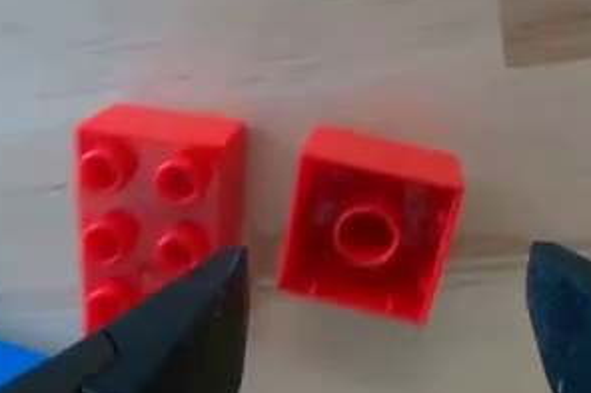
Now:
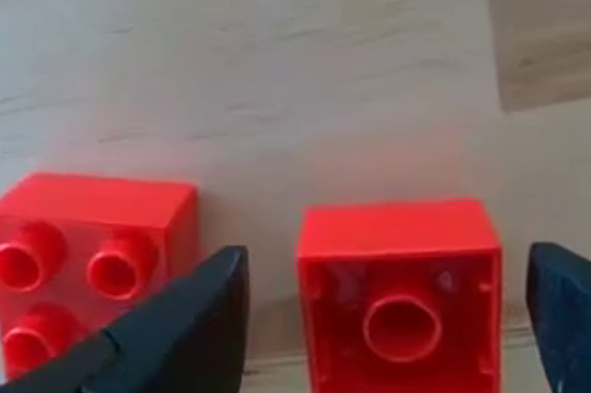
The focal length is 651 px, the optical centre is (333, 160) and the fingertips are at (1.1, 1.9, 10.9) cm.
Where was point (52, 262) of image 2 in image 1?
[127, 170]
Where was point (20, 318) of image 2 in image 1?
[98, 216]
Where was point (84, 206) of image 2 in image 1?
[156, 129]
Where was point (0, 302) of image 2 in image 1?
[83, 201]
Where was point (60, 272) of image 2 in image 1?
[133, 179]
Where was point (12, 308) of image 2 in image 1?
[92, 207]
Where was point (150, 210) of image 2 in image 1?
[209, 135]
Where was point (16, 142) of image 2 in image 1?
[105, 77]
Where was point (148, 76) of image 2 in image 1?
[214, 26]
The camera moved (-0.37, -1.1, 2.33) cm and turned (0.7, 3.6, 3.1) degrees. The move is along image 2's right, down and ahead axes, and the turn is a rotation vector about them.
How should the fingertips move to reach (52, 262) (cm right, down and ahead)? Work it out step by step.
Same point in image 1: (127, 170)
Lens distortion: small
With the camera's turn undone = (127, 170) rotated by (-0.7, -3.6, -3.1) degrees = (82, 191)
Disparity in y = 191 - 262 = -71 px
Pixels from centre = 191 - 160 = 31 px
Depth = (focal length * move down - pixels from centre * move ahead) / disparity = (651 * (-1.1) - 31 * 2.33) / (-71) = (-716.1 - 72.23) / (-71) = -788.33 / (-71) = 11.1 cm
Right of the camera = (x - centre x) * depth / focal length = (52 - 333) * 11.1 / 651 = -4.8 cm
Down from the camera = (y - centre y) * depth / focal length = (262 - 160) * 11.1 / 651 = 1.7 cm
From the fingertips = (right, down, depth) - fingertips = (-4.8, 1.7, 11.1) - (1.1, 1.9, 10.9) = (-5.9, -0.2, 0.2) cm
Is that point where the fingertips would close? no
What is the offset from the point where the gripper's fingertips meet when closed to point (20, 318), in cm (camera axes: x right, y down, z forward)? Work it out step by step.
Same point in image 1: (98, 216)
Lens distortion: small
With the camera's turn undone = (98, 216) rotated by (-0.7, -3.6, -3.1) degrees = (54, 240)
Disparity in y = 240 - 318 = -78 px
Pixels from centre = 240 - 160 = 80 px
Depth = (focal length * move down - pixels from centre * move ahead) / disparity = (651 * (-1.1) - 80 * 2.33) / (-78) = (-716.1 - 186.4) / (-78) = -902.5 / (-78) = 11.6 cm
Right of the camera = (x - centre x) * depth / focal length = (20 - 333) * 11.6 / 651 = -5.6 cm
Down from the camera = (y - centre y) * depth / focal length = (318 - 160) * 11.6 / 651 = 2.8 cm
From the fingertips = (right, down, depth) - fingertips = (-5.6, 2.8, 11.6) - (1.1, 1.9, 10.9) = (-6.7, 0.9, 0.7) cm
Is that point where the fingertips would close? no
